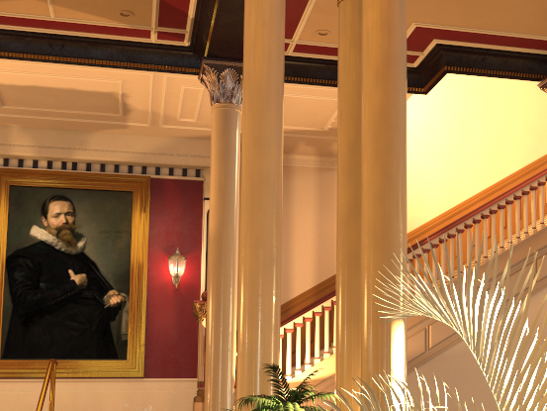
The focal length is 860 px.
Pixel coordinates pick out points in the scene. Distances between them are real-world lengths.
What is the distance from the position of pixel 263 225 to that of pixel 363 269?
3.46 feet

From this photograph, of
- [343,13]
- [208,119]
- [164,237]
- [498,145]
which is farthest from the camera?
[498,145]

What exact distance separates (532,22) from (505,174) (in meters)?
6.96

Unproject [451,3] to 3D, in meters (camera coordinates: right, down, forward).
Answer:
(1.96, -2.22, 9.66)

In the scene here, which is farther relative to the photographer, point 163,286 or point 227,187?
point 163,286

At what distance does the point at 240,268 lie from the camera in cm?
709

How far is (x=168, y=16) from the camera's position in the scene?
10239 millimetres

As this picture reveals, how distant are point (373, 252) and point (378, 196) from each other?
42 cm

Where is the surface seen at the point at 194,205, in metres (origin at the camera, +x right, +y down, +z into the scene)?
(-1.35, 0.02, 15.33)

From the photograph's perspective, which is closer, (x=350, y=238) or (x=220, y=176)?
(x=350, y=238)

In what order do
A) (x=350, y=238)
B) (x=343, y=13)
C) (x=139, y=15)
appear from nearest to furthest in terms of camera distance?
(x=350, y=238), (x=343, y=13), (x=139, y=15)

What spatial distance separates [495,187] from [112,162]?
7.18 meters

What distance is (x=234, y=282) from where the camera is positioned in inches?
402

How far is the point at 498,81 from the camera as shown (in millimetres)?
17058

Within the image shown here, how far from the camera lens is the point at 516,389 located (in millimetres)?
1916

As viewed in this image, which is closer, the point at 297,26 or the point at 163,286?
the point at 297,26

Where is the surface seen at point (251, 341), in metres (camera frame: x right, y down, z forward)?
(-0.15, 1.09, 6.88)

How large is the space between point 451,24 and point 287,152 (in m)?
6.07

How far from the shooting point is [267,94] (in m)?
7.33

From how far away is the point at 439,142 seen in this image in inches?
653

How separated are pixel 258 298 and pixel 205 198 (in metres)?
8.43

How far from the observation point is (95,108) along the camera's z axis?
45.2ft

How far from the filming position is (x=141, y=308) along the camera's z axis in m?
14.7
